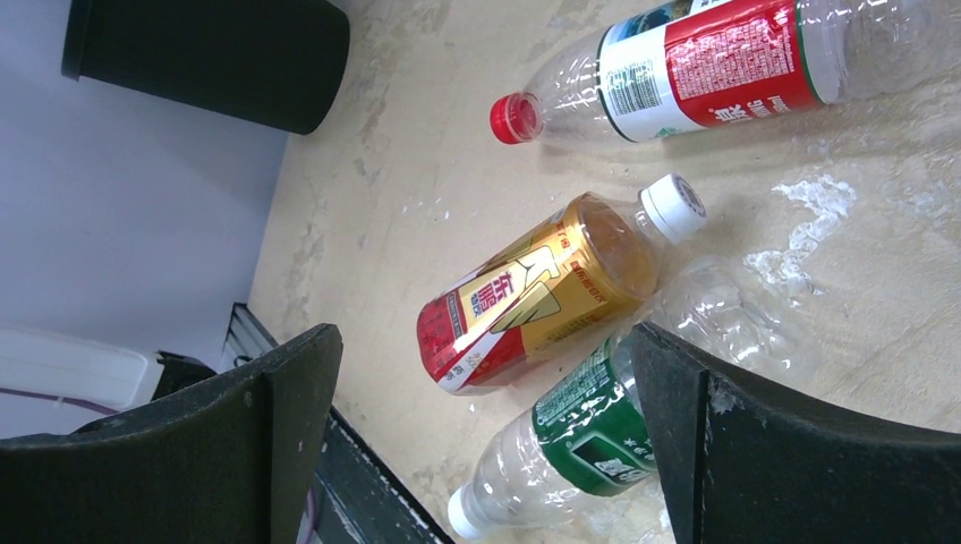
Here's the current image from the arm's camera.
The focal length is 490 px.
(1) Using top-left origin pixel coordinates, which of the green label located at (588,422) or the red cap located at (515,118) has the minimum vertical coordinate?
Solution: the red cap
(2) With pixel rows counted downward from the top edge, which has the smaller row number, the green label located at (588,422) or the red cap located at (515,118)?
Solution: the red cap
